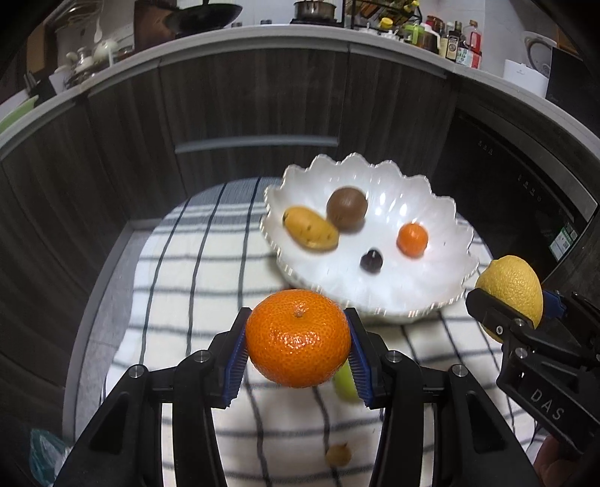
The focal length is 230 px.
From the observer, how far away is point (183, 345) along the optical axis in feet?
0.704

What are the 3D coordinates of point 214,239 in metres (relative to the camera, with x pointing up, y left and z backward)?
(0.023, 0.120, -0.319)

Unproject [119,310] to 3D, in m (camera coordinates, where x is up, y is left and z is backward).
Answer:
(-0.227, 0.730, -0.716)

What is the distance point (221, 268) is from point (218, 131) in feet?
1.980

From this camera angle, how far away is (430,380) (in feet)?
0.207

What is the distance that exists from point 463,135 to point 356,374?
0.826 m

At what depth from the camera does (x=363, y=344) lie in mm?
82

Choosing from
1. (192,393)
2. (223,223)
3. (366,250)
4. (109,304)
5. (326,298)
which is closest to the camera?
(192,393)

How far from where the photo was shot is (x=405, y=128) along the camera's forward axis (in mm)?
665

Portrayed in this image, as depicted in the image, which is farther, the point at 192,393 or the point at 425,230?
the point at 425,230

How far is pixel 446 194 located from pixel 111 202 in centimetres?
139.0

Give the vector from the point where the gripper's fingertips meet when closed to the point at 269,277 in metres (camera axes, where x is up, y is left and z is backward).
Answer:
(0.007, 0.033, -0.151)

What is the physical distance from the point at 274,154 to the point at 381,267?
0.618m

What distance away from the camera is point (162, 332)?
0.222m

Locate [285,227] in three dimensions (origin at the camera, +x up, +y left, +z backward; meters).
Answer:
(0.035, 0.015, -0.293)

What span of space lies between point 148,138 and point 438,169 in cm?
109.7

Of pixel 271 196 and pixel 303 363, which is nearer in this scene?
pixel 303 363

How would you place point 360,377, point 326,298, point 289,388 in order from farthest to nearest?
point 289,388
point 326,298
point 360,377

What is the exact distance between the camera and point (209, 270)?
28.4 centimetres

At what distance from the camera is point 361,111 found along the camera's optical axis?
0.629m

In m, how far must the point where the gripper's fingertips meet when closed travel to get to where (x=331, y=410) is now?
0.129

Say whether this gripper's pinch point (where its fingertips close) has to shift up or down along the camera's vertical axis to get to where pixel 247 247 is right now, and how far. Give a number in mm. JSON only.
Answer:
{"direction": "up", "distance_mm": 45}

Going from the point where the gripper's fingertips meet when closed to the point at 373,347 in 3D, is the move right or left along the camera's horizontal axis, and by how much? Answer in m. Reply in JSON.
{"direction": "right", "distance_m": 0.030}

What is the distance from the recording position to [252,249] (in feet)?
1.017

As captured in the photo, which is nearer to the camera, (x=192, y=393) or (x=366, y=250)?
(x=192, y=393)

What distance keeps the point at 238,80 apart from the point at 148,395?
765 mm

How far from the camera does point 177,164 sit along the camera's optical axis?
0.739 metres
